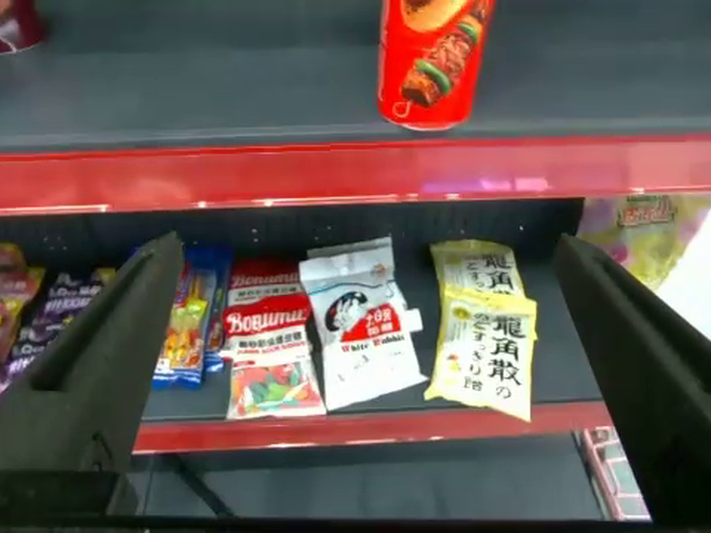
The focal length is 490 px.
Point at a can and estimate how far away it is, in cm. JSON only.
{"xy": [434, 31], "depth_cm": 27.8}
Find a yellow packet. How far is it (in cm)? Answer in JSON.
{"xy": [486, 327], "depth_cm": 69.4}
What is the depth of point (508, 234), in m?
0.81
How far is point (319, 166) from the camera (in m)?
0.32
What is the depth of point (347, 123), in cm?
33.1
